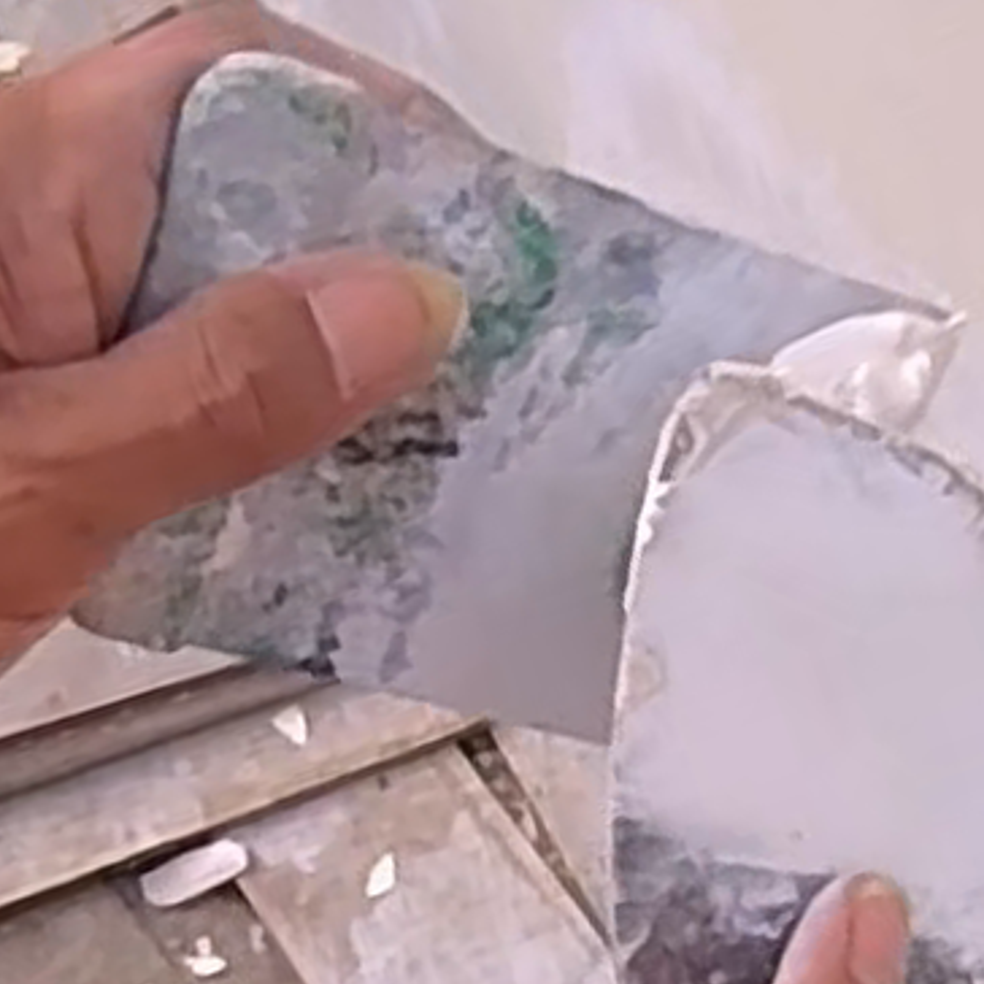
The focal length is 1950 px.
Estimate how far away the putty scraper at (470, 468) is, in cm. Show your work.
Edge pixels: (251, 56), (932, 318)
Physical size ≈ 9.9 cm
Size in the image = sqrt((932 - 251)^2 + (318 - 56)^2) = 730 px
Depth = focal length * physical size / size in the image = 1950 * 9.9 / 730 = 26.4 cm
